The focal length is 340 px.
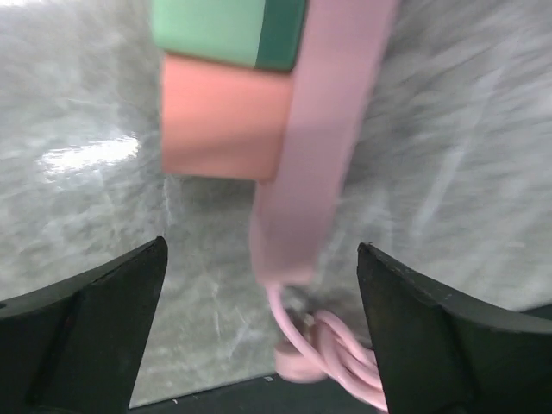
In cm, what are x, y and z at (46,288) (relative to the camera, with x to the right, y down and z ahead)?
(-6.2, 2.2, 9.1)

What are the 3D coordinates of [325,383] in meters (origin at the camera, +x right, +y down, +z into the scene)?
(0.042, 0.143, 0.275)

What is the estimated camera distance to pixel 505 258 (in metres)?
0.238

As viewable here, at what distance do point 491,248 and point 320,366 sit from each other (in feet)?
0.467

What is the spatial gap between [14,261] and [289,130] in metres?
0.166

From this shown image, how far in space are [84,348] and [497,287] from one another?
10.85 inches

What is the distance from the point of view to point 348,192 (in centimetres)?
19.0

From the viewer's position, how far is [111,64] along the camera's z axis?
140 millimetres

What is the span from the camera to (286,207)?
5.32 inches

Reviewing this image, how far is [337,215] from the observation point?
0.643ft

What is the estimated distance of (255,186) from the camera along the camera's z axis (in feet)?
0.566

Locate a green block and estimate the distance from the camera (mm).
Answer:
(224, 30), 98 mm

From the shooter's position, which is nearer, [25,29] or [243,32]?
[243,32]

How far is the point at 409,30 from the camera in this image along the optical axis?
152 mm

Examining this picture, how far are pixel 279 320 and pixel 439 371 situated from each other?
0.398 feet

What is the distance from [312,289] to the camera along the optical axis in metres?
0.223

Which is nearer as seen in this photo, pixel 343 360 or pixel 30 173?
pixel 30 173

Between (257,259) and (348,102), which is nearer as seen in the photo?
(348,102)

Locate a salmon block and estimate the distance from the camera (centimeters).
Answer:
(221, 116), 11.2 centimeters
